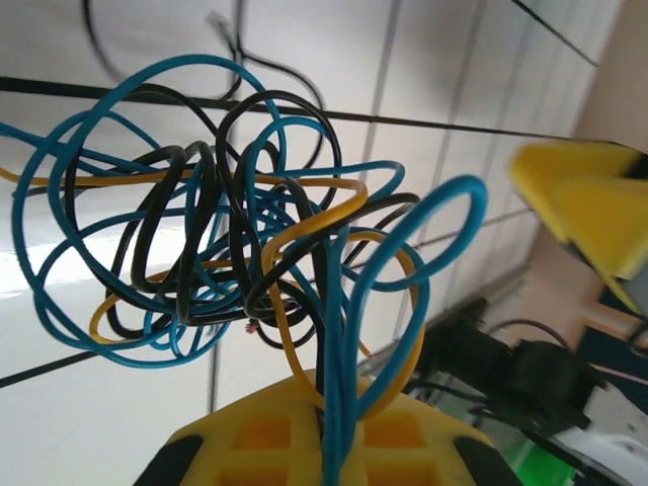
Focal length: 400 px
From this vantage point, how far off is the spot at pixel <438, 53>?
26.2 centimeters
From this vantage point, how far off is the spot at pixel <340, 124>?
21.7 centimeters
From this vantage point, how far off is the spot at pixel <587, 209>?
15.3 centimeters
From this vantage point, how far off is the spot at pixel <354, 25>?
19.9 centimeters
